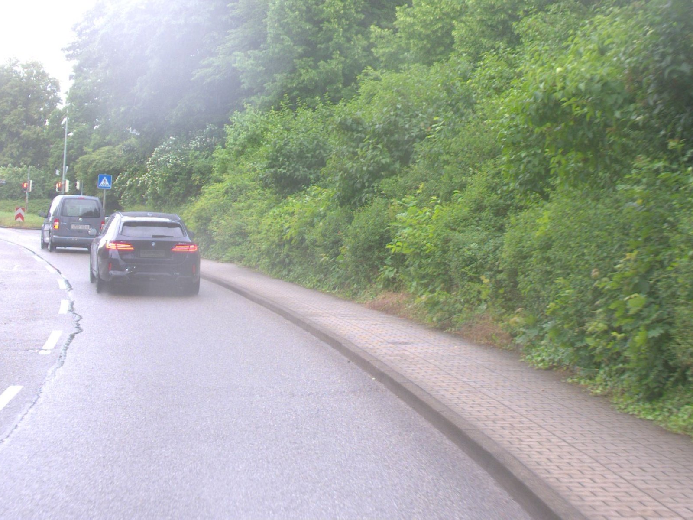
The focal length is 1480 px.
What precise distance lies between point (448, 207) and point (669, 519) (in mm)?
14485

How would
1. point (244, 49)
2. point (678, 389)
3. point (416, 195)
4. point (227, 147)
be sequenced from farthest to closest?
point (227, 147)
point (244, 49)
point (416, 195)
point (678, 389)

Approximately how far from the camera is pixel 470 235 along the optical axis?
2004 centimetres

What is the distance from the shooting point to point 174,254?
86.6 ft

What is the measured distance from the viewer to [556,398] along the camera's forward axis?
41.3ft

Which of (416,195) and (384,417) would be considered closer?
(384,417)

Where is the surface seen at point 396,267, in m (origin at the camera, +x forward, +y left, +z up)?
(24.98, -0.85, -0.12)

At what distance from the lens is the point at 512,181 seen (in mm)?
20830

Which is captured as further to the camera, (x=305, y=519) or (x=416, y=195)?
(x=416, y=195)

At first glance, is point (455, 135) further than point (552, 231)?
Yes

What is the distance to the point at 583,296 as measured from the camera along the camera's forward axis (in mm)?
13778

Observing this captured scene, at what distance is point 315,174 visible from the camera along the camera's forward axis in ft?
110

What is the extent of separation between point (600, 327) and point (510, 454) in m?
3.97

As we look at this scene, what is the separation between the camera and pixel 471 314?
19341mm

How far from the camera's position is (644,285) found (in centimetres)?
1183

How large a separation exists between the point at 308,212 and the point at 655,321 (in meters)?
19.6

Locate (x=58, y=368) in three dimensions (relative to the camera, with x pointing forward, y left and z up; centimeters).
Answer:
(1508, 293, -110)

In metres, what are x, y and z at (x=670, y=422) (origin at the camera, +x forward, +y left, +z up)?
(11.00, -2.39, -1.19)

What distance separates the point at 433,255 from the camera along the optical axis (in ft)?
71.3

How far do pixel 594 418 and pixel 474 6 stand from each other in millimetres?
25235

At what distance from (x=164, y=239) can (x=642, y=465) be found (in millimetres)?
17964

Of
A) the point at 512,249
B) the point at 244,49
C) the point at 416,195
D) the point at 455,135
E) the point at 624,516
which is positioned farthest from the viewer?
the point at 244,49

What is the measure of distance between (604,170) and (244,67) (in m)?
38.5
